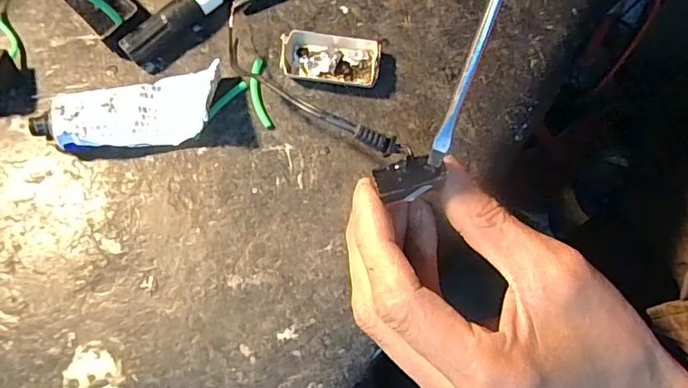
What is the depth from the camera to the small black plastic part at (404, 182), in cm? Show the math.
Edges: (377, 191), (444, 166)
Real size across the line of sight ≈ 2.9 cm
Size in pixels = √((444 − 377)² + (191 − 166)²) = 72 px
Focal length ≈ 520 px
Depth = focal length × real size / size in pixels = 520 × 2.9 / 72 = 20.9 cm
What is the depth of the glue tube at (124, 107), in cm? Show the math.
Edges: (29, 127), (218, 85)
Real size across the line of sight ≈ 9.6 cm
Size in pixels = √((218 − 29)² + (127 − 85)²) = 194 px
Depth = focal length × real size / size in pixels = 520 × 9.6 / 194 = 25.7 cm
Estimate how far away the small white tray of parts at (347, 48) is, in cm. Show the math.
Edges: (281, 52), (380, 64)
Real size across the line of sight ≈ 5.2 cm
Size in pixels = √((380 − 281)² + (64 − 52)²) = 100 px
Depth = focal length × real size / size in pixels = 520 × 5.2 / 100 = 27.0 cm
